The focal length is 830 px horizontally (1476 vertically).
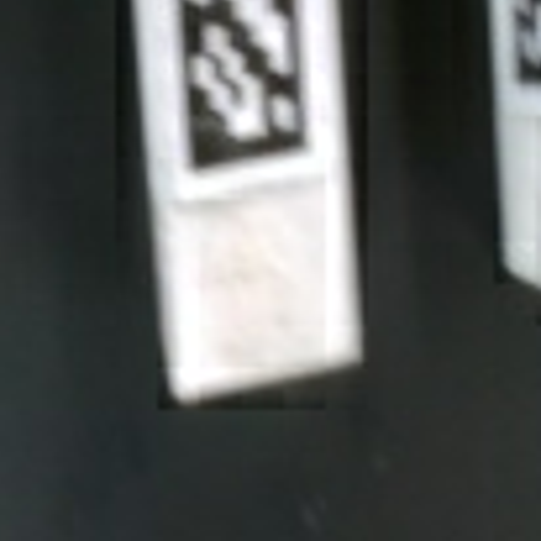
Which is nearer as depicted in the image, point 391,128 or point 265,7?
point 265,7

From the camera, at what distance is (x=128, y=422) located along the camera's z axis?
0.162m

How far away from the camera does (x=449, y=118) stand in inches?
6.50

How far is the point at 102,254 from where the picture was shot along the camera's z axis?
0.522 feet

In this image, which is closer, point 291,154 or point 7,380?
point 291,154

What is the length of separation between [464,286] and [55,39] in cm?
8.4

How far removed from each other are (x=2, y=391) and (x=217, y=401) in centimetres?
4.2

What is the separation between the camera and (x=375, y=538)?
0.169m

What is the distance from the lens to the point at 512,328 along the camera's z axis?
16.9 centimetres

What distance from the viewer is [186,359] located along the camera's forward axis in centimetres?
13.1

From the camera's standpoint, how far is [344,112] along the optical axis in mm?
163

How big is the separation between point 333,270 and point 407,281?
0.037m

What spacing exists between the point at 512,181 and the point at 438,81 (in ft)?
0.056

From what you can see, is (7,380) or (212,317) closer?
(212,317)

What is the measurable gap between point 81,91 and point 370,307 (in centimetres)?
6.1

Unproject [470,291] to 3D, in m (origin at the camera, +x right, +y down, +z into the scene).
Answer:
(0.038, 0.002, 0.168)

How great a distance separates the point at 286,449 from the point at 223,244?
0.043 meters

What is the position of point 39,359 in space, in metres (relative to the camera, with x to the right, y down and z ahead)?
(-0.045, 0.010, 0.159)

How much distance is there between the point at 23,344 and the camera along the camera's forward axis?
0.519 ft

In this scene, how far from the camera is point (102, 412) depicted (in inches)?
6.33

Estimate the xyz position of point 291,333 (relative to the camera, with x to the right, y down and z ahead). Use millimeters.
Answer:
(3, 6, 133)
